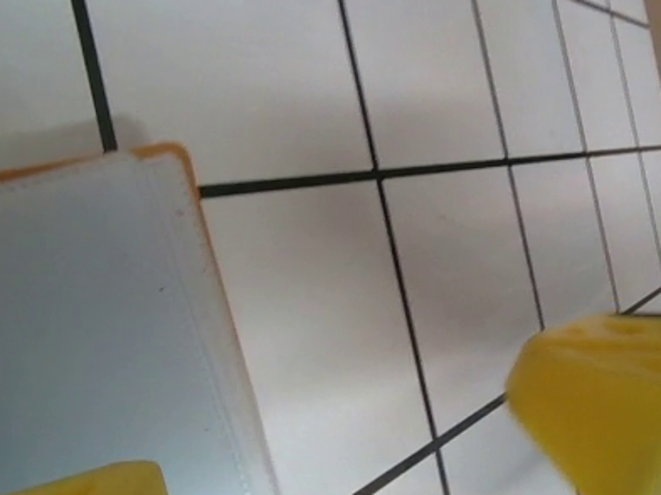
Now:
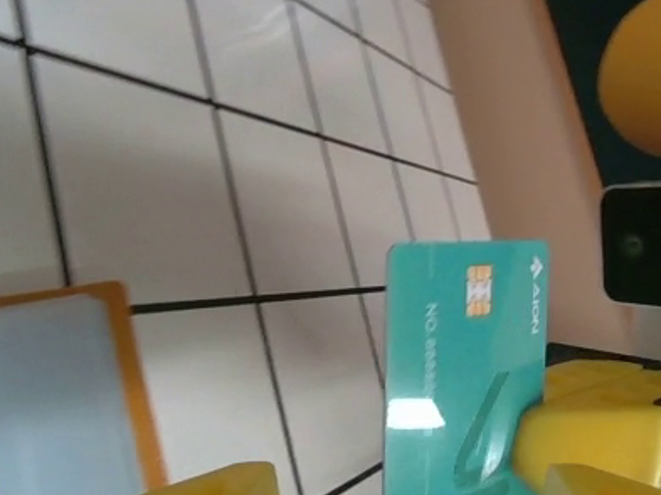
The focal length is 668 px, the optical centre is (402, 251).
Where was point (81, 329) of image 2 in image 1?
[121, 221]
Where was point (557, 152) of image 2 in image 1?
out of view
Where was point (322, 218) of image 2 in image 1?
[463, 65]
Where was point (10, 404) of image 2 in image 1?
[12, 337]
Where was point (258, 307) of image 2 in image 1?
[380, 185]
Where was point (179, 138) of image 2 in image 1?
out of view
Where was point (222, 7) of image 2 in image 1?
out of view
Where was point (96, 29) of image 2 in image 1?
out of view
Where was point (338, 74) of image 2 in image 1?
out of view
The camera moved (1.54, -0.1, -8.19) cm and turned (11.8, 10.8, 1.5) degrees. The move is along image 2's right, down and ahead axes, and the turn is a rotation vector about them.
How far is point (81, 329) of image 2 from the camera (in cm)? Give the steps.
Same point in image 1: (121, 221)
Lens distortion: small
Corrected for the turn = (121, 221) rotated by (-11.8, -10.8, -1.5) degrees = (-47, 374)
Disparity in x = -47 - 81 = -128 px
Pixels from centre = -47 - 402 = -449 px
Depth = (focal length * move right - pixels from centre * move ahead) / disparity = (668 * 1.54 - (-449) * (-8.19)) / (-128) = (1028.72 - 3677.31) / (-128) = -2648.59 / (-128) = 20.7 cm
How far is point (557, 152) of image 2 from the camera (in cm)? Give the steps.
Same point in image 1: out of view, so can't triangulate
Depth: about 72.3 cm
